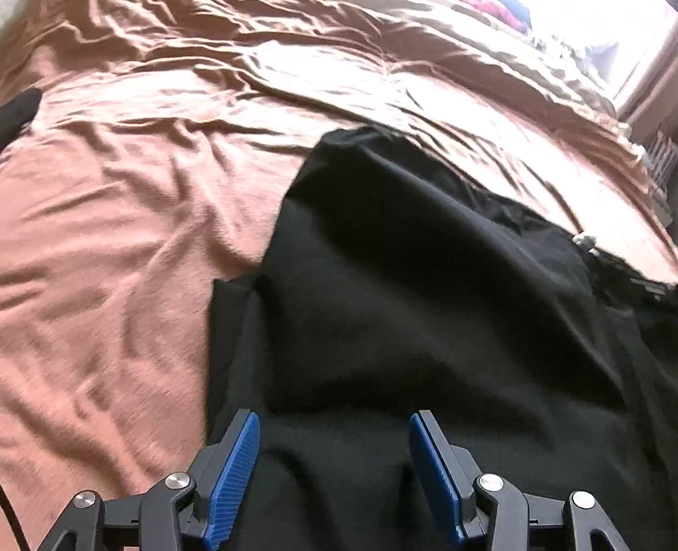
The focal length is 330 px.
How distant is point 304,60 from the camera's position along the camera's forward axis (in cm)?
43.3

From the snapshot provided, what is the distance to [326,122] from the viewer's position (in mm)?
303

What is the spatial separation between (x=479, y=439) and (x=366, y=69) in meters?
0.544

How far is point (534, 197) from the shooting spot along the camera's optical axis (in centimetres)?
32.5

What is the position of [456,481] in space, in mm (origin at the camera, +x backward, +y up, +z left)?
(-66, -50, -30)

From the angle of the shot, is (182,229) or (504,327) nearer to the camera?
(504,327)

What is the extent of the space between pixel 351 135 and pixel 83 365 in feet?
0.602

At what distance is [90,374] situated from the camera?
112mm

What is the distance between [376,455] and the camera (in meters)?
0.106

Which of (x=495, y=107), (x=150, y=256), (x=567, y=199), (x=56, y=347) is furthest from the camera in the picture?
(x=495, y=107)

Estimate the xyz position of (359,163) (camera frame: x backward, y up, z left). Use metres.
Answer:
(-0.164, 0.058, -0.010)

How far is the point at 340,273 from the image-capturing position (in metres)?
0.147

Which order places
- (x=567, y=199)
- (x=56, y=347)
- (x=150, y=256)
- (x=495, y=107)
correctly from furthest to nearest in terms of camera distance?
(x=495, y=107) > (x=567, y=199) > (x=150, y=256) > (x=56, y=347)

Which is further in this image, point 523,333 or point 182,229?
point 182,229

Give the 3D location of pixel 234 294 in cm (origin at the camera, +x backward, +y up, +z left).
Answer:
(-14.9, -0.8, 4.9)

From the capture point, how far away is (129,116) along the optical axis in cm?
25.1

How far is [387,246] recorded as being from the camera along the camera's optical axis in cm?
15.4

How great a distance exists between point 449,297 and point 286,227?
8.6 centimetres

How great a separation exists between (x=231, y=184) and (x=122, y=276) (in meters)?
0.095

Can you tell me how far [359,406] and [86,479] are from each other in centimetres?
11.9

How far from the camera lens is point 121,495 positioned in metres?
0.086

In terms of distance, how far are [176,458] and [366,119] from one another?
1.097ft

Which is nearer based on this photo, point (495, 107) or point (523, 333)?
point (523, 333)
